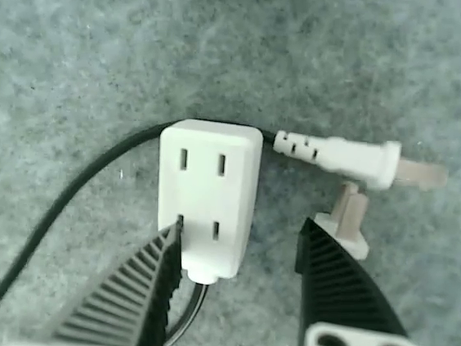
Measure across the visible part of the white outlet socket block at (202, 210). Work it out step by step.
True span ~ 5.3 cm
Opposite edges: (194, 280), (213, 122)
Span in the image = sqrt((213 - 194)**2 + (280 - 122)**2) = 159 px
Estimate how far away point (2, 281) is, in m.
0.146
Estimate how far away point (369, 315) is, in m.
0.084
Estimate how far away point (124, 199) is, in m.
0.139
